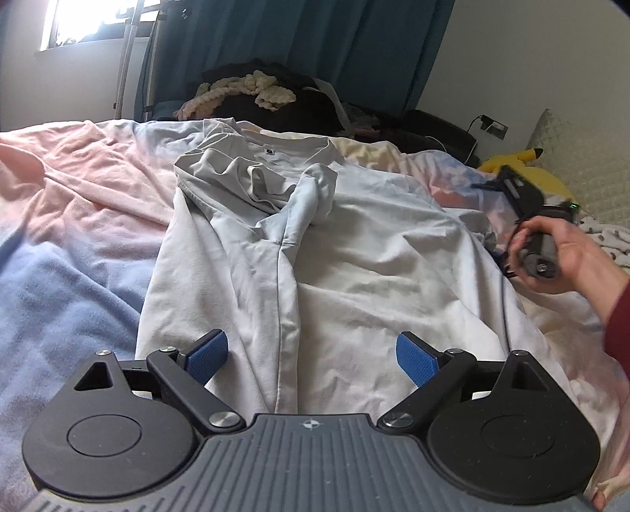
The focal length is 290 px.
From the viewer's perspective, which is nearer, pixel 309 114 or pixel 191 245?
pixel 191 245

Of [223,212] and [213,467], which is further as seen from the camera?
[223,212]

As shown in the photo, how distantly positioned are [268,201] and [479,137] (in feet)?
5.304

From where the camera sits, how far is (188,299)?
17.9 cm

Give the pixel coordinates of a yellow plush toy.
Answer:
(512,162)

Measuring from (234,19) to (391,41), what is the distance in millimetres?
950

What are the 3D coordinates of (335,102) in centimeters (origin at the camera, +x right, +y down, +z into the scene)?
(11.0, -74.0, 121.0)

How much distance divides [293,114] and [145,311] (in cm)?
111.7

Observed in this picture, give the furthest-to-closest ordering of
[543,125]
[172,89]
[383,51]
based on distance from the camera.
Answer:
[383,51]
[172,89]
[543,125]

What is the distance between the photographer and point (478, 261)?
33.3 centimetres

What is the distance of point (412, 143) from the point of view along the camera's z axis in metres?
1.108

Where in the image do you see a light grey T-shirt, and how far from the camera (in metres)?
(354, 276), 0.249 metres

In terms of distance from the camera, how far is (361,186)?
426 mm

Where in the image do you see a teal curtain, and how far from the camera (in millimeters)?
(315, 47), 1284 millimeters

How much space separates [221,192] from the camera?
0.903ft

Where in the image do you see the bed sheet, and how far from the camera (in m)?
(79,221), 0.206 m

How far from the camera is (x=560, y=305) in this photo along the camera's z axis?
359mm

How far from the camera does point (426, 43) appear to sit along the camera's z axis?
4.747 ft

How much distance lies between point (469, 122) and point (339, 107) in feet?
2.749

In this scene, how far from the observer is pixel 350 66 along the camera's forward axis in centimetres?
143.2

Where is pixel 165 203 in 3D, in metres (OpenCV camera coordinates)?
(-0.151, -0.062, 0.275)
